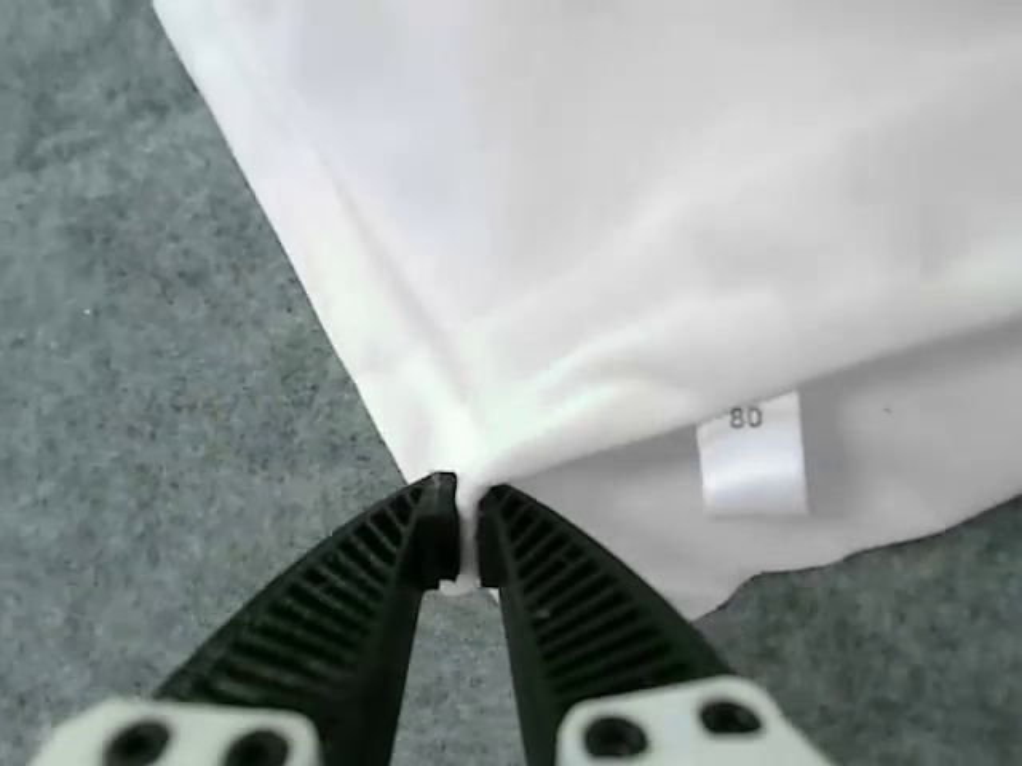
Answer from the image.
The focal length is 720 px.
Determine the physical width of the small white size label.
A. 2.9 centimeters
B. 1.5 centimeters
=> B
